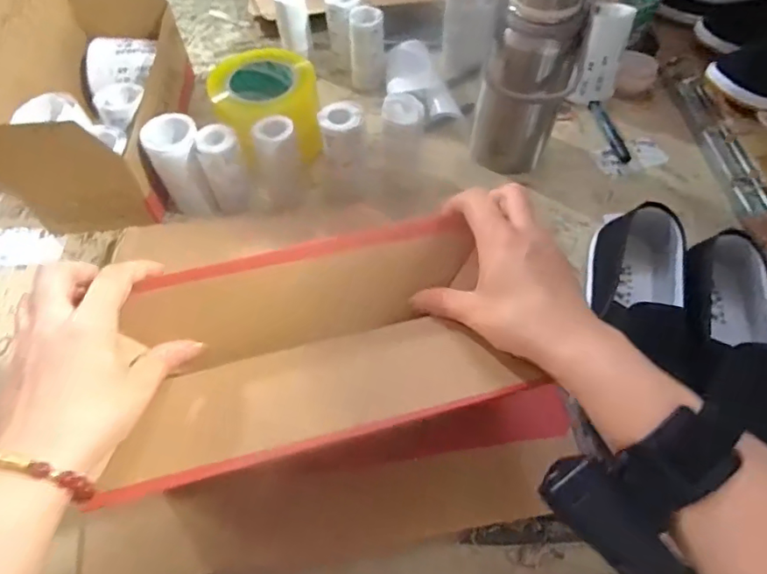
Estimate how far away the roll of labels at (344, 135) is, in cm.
57.4
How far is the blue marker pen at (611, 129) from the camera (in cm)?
65.7
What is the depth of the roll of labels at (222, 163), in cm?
55.9
